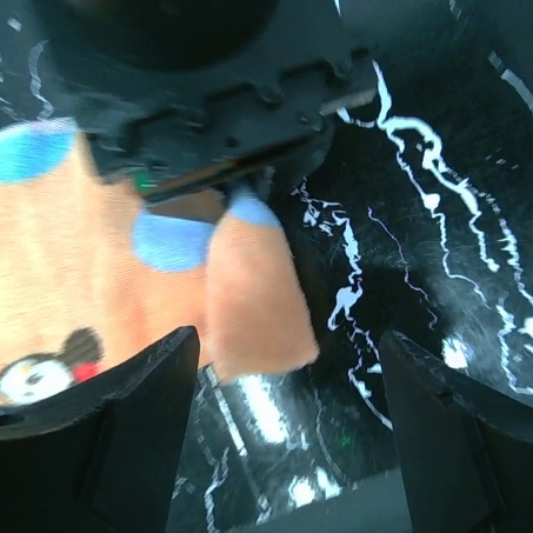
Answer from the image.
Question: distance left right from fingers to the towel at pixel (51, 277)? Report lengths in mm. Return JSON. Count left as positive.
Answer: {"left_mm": 111}

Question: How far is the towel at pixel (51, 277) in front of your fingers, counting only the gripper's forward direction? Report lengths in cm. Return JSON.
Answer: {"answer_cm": 6}

